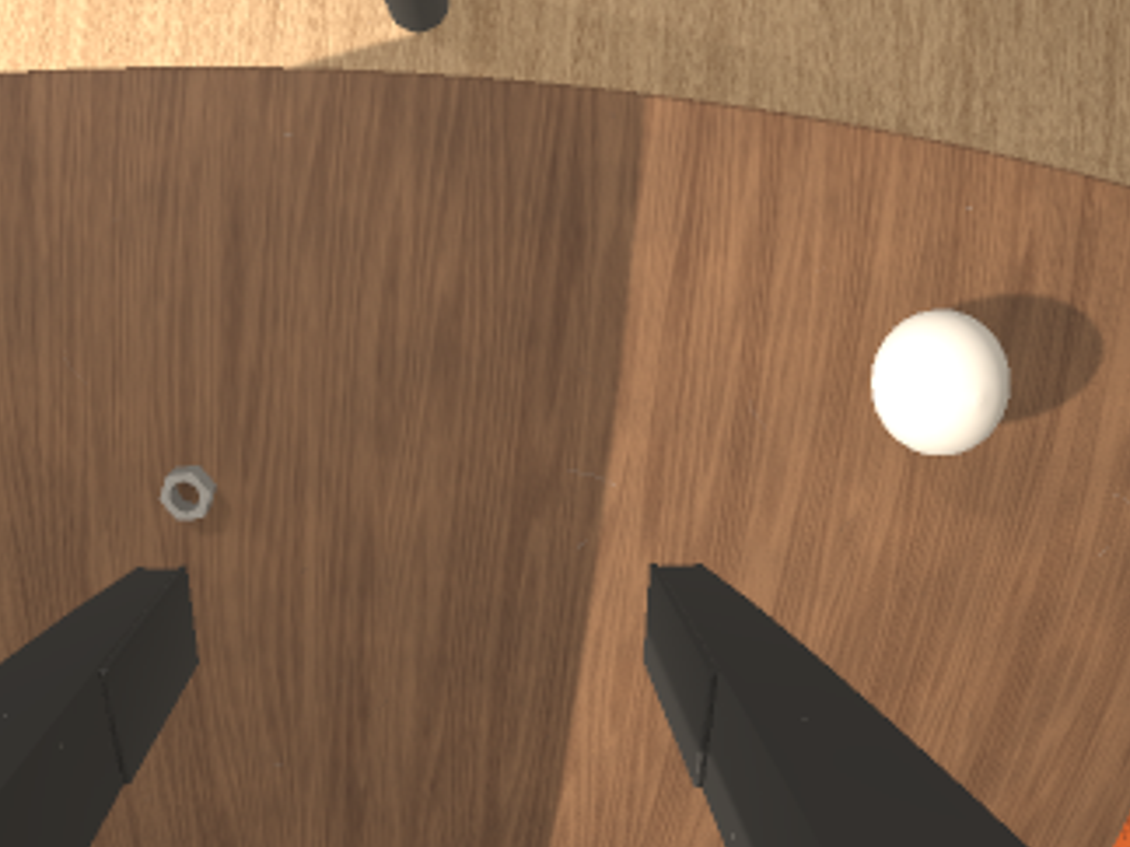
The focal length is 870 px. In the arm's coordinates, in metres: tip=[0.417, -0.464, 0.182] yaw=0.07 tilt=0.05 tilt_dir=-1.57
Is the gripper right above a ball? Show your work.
Ball: at (939, 383)
Where the gripper would land: (443, 347)
Gap right in the image ≈ 0.178 m
Gap up in the image ≈ -0.005 m
Image right, in the arm's axes = (cos(yaw), sin(yaw)) = (cos(0.07), sin(0.07)) = (0.998, 0.070)
Image up, in the arm's axes = (-sin(yaw), cos(yaw)) = (-0.070, 0.998)
Move = gap right · image right + gap up · image up = 0.178 · (0.998, 0.070) + (-0.005) · (-0.070, 0.998) = (0.178, 0.007) m
Target = tip + move = (0.417, -0.464) + (0.178, 0.007) = (0.595, -0.457) m
Length of the move = √(0.178² + 0.007²) = 0.178 m
Lined up (within 0.02 m)? 0.178 ≥ 0.02, so no
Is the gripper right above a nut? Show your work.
Nut: at (183, 505)
Where the gripper would land: (443, 347)
Gap right in the image ≈ -0.107 m
Gap up in the image ≈ -0.062 m
Image right, in the arm's axes = (cos(yaw), sin(yaw)) = (cos(0.07), sin(0.07)) = (0.998, 0.070)
Image up, in the arm's axes = (-sin(yaw), cos(yaw)) = (-0.070, 0.998)
Move = gap right · image right + gap up · image up = -0.107 · (0.998, 0.070) + (-0.062) · (-0.070, 0.998) = (-0.102, -0.069) m
Target = tip + move = (0.417, -0.464) + (-0.102, -0.069) = (0.315, -0.533) m
Length of the move = √((-0.102)² + (-0.069)²) = 0.123 m
Lined up (within 0.02 m)? 0.123 ≥ 0.02, so no
